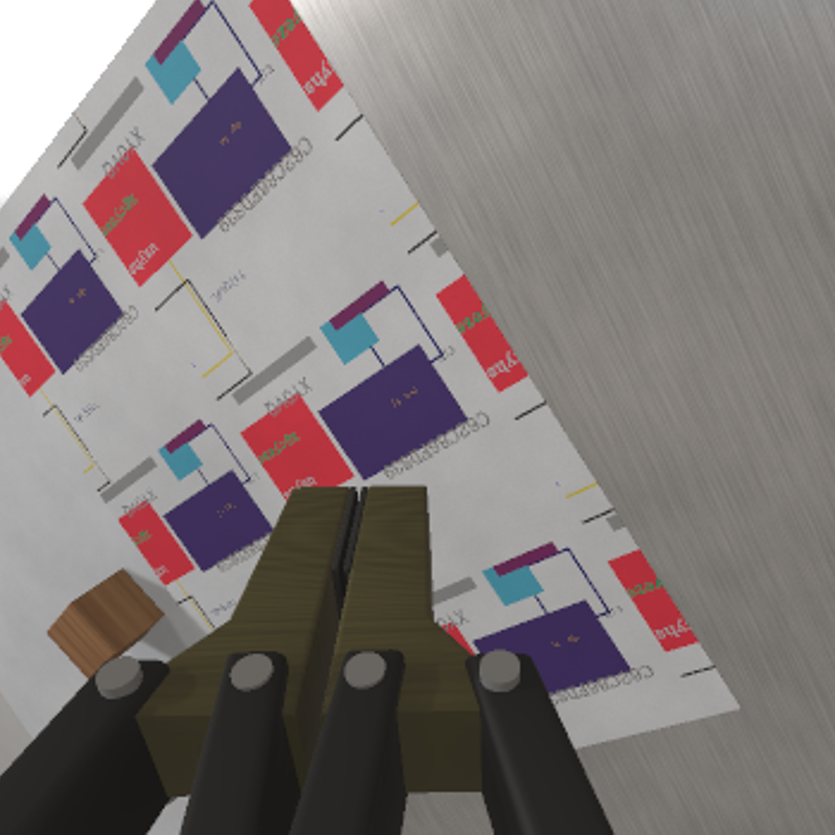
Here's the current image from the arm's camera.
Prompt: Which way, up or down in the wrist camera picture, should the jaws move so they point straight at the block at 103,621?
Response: down

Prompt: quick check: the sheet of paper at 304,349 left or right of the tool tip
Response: left

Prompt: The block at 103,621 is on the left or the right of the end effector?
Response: left

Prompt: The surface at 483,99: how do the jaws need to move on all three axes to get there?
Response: 2.2 cm to the right / 5.4 cm up / 12.1 cm forward

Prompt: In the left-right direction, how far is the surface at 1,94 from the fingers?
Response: 15.7 cm to the left

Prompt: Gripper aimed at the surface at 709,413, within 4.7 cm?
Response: no

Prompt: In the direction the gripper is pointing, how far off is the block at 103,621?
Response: about 13.0 cm

